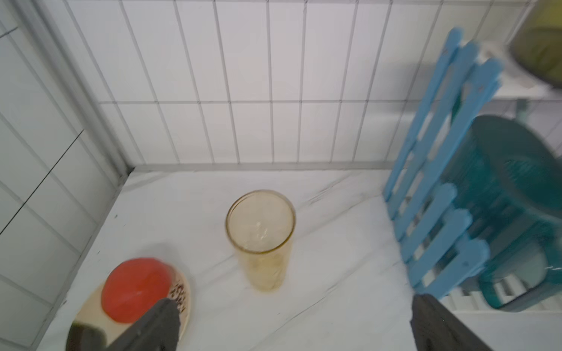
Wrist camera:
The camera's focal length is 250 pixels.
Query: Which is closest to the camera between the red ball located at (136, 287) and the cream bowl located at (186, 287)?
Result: The red ball
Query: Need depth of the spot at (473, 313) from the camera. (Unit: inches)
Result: About 14.2 inches
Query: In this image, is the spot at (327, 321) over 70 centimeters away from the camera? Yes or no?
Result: No
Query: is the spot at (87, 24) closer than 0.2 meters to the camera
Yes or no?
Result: No
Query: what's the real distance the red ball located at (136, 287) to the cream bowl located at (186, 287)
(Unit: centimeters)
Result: About 7.5 centimeters
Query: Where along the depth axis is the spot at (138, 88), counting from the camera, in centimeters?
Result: About 44.6 centimeters
